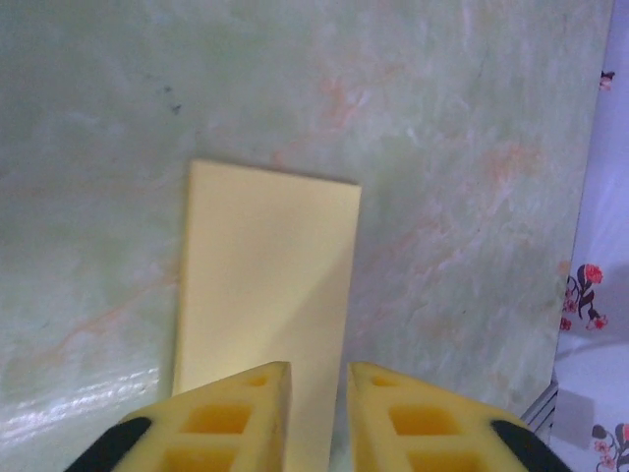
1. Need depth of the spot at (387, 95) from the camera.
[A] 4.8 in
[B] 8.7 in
[B] 8.7 in
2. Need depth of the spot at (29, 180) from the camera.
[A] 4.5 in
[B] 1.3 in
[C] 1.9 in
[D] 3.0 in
[A] 4.5 in
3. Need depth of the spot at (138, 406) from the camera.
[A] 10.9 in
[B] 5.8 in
[B] 5.8 in
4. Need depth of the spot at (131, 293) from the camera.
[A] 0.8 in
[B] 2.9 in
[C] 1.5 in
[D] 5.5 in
[D] 5.5 in
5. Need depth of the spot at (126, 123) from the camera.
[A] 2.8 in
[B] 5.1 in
[B] 5.1 in
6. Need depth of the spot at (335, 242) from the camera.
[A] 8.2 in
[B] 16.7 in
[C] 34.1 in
[A] 8.2 in
